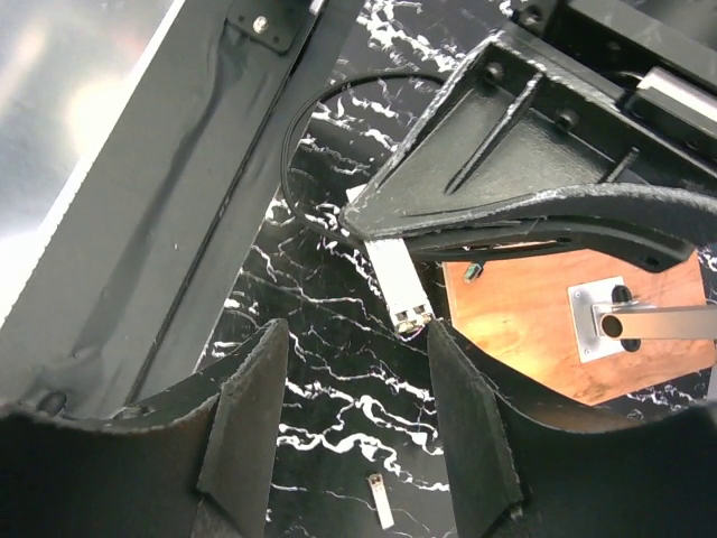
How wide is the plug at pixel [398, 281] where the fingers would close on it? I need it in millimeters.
~14 millimeters
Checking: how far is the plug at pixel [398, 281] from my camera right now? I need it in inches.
~6.0 inches
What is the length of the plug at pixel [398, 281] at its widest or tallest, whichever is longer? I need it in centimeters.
~3.4 centimeters
